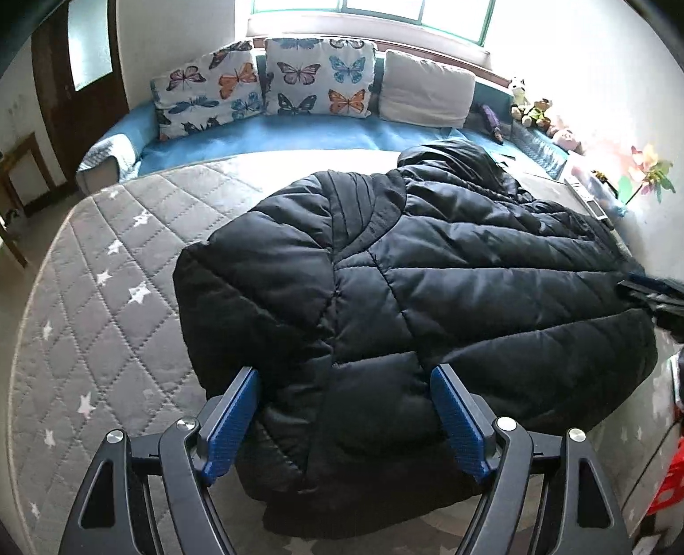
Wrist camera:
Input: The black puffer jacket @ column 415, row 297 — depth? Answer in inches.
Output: 6.1 inches
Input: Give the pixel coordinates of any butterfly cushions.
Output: column 298, row 76
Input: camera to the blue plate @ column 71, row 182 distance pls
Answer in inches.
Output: not in this picture
